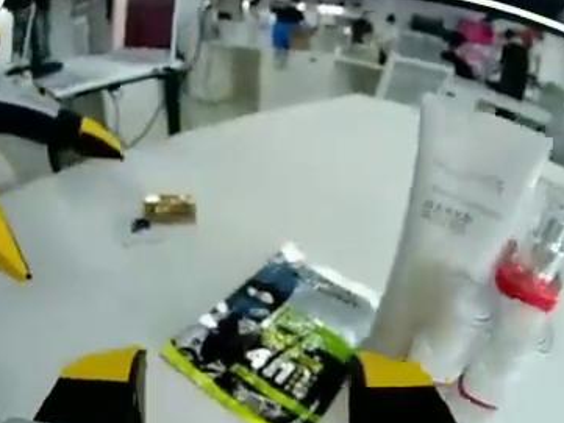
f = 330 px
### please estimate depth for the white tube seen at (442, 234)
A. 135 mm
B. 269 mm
A.

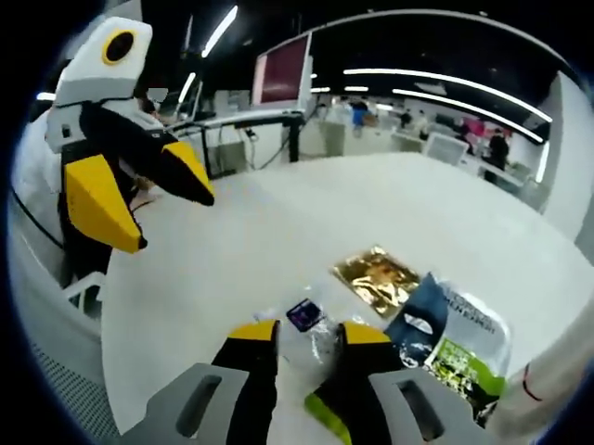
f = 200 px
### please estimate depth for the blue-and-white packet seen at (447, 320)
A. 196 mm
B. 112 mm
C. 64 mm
B.

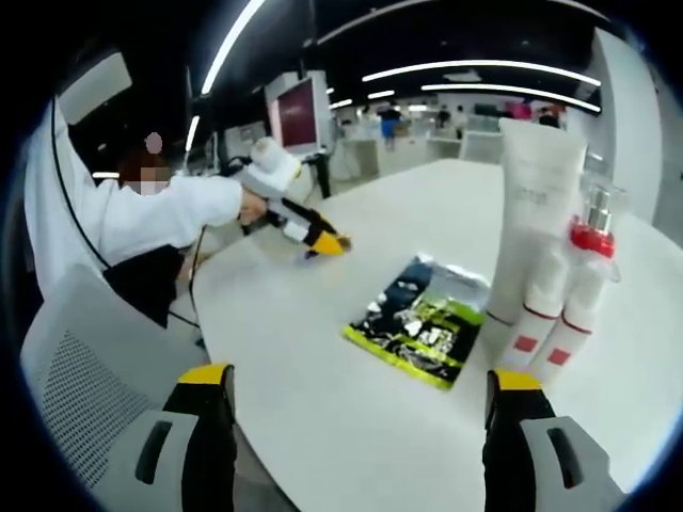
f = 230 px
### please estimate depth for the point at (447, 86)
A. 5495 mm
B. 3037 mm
B.

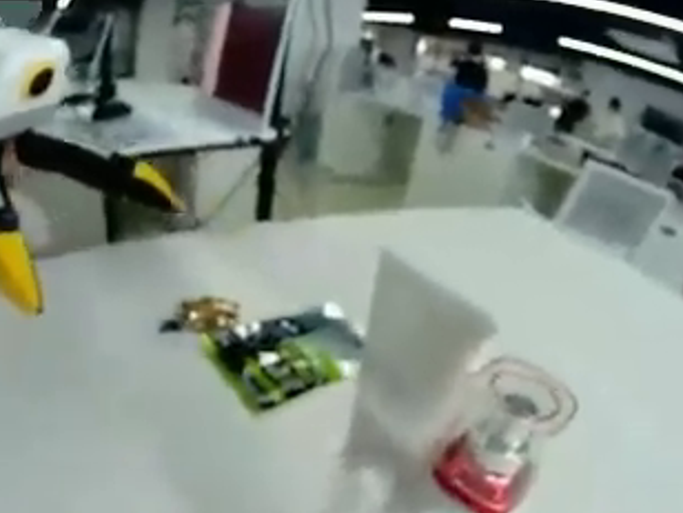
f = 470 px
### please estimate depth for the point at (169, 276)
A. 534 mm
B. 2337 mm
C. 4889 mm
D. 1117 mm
A.

